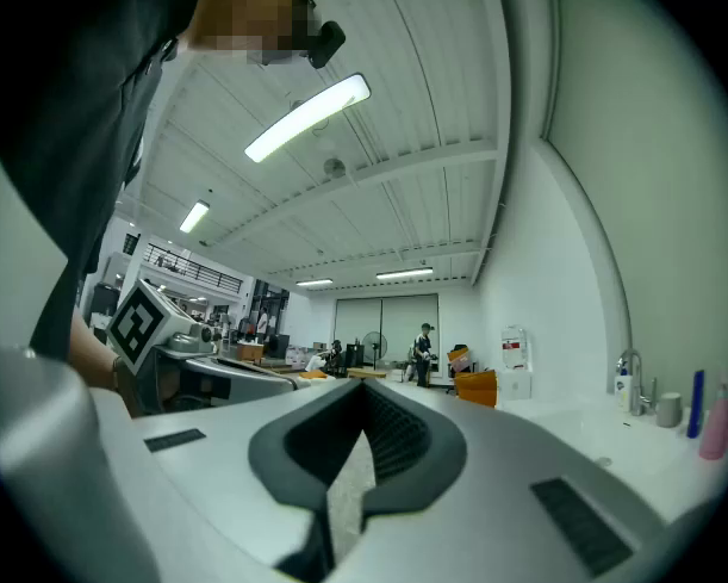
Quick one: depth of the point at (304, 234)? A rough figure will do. about 292 centimeters
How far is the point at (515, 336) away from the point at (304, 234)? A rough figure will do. about 324 centimeters
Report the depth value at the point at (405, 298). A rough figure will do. about 500 centimeters
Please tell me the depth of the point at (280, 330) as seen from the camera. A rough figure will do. about 616 centimeters
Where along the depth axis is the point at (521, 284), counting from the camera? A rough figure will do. about 153 centimeters
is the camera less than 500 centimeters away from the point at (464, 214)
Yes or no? yes
